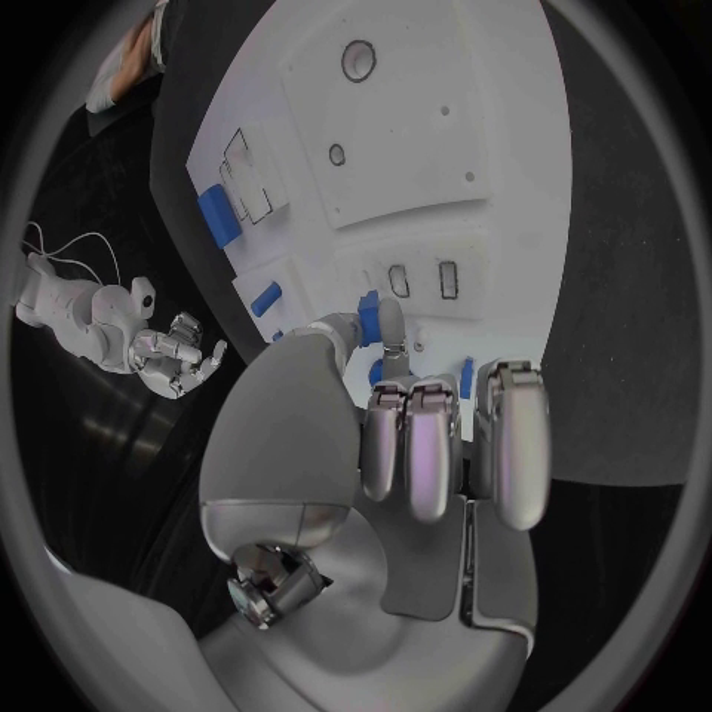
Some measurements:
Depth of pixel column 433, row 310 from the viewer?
Close to 5.6 in.
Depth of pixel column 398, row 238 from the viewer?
Close to 4.9 in.
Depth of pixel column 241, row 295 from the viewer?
Close to 10.1 in.
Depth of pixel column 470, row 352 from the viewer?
Close to 6.1 in.
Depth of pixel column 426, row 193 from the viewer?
Close to 3.8 in.
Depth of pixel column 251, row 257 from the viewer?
Close to 8.5 in.
